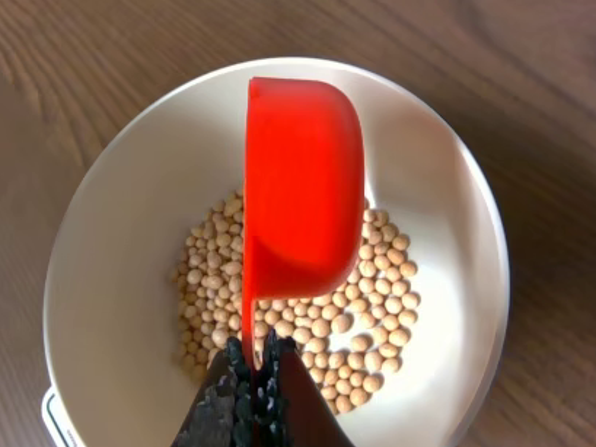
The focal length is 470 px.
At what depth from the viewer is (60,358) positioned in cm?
17.3

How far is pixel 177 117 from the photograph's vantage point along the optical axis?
7.92 inches

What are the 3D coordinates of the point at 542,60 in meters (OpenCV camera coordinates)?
(0.131, -0.088, 0.269)

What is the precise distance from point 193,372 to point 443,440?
0.12 metres

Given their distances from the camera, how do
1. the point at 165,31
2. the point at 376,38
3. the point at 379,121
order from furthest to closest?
1. the point at 165,31
2. the point at 376,38
3. the point at 379,121

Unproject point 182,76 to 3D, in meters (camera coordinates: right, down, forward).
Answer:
(-0.084, -0.107, 0.335)

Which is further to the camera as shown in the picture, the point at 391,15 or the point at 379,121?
the point at 391,15

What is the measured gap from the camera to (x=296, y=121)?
0.345ft

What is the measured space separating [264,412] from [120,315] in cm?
14.8

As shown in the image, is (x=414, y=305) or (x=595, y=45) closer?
(x=414, y=305)

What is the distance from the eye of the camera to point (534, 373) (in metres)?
0.22

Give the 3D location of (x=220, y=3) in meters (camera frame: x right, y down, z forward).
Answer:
(-0.059, -0.167, 0.350)

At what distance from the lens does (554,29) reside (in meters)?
0.27

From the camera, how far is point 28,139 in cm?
35.8

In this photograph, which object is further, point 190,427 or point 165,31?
point 165,31

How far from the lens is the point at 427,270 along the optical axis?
0.661 ft

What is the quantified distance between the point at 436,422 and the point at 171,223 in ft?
0.47

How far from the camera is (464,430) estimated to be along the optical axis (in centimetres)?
12.9

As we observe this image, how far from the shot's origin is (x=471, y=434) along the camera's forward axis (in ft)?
0.72

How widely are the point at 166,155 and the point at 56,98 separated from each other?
220 millimetres

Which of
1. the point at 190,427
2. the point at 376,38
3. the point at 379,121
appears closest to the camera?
the point at 190,427

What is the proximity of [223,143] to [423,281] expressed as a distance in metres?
0.11

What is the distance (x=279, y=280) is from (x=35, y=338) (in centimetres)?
26.2
